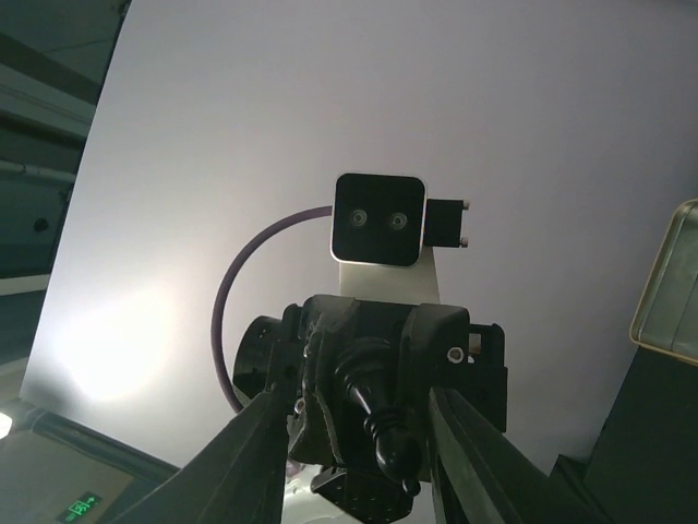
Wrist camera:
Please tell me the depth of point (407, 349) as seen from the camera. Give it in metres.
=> 0.110 metres
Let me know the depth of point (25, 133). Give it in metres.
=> 2.561 metres
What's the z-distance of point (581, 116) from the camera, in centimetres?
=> 64.6 centimetres
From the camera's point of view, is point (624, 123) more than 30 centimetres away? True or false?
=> true
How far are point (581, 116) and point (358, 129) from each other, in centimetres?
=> 34.4 centimetres
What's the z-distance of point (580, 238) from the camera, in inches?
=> 25.7 inches
